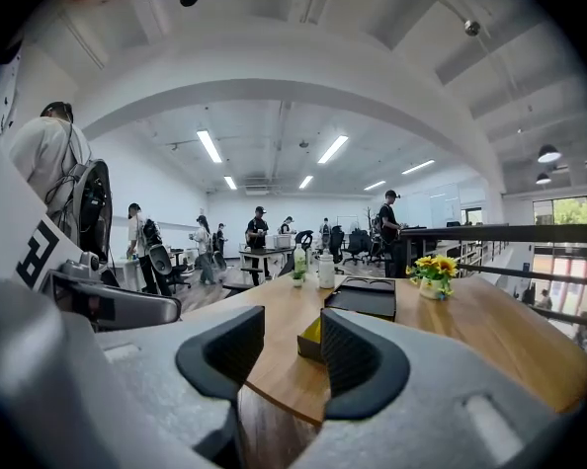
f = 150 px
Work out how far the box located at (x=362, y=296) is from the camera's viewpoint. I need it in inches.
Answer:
17.5 inches
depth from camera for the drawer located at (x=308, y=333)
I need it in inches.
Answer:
12.6 inches
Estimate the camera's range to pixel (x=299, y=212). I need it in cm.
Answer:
580.0 centimeters
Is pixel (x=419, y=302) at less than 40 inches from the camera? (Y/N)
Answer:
Y
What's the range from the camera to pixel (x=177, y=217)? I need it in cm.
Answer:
379.6 centimeters
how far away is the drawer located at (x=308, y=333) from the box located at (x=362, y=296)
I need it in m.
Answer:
0.229 meters
